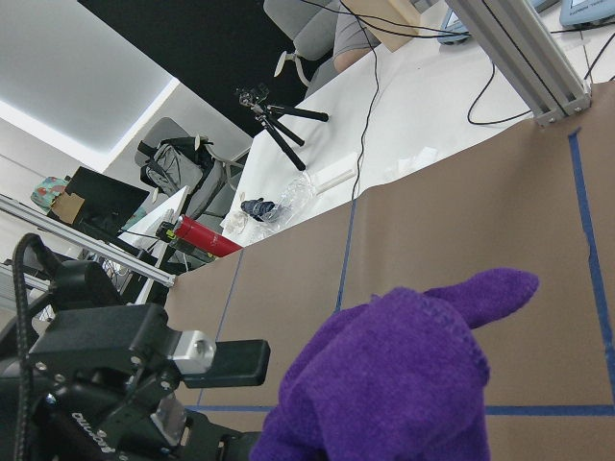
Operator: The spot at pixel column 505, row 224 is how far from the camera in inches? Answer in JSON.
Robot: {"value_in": 23.4}
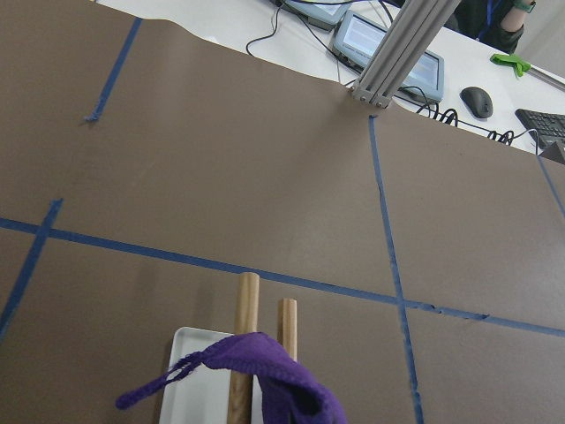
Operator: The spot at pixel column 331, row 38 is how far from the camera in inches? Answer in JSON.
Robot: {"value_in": 40.4}
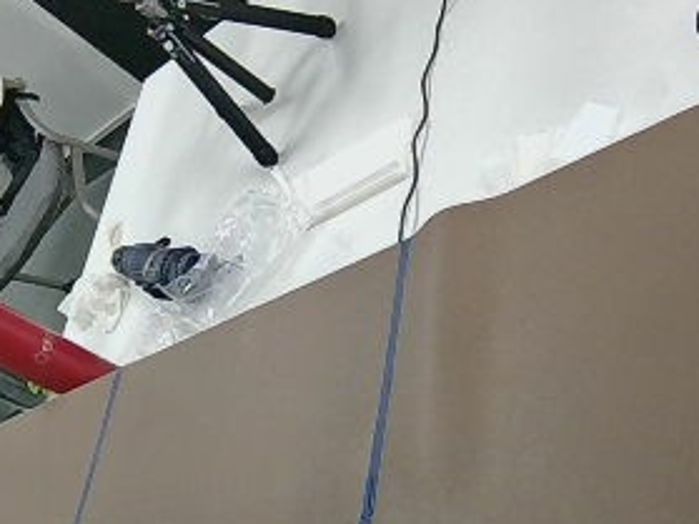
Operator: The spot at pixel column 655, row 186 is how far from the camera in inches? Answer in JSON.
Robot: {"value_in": 28.8}
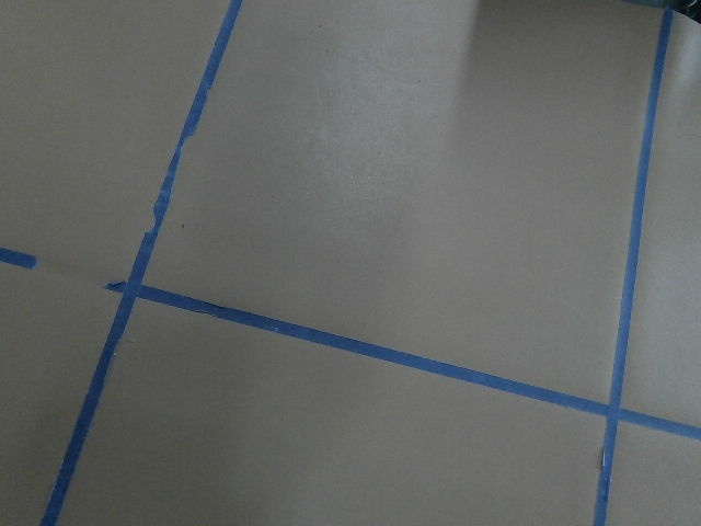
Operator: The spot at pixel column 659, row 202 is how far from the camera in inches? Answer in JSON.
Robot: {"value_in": 18.6}
